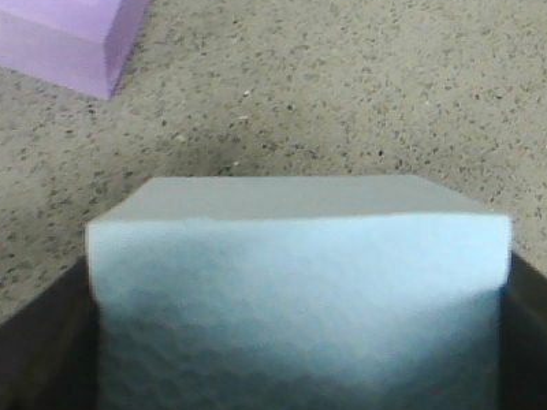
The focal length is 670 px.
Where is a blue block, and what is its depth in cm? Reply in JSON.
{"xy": [301, 324], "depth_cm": 9.2}
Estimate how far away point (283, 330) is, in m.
0.09
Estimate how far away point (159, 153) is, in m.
0.28
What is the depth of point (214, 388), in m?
0.09
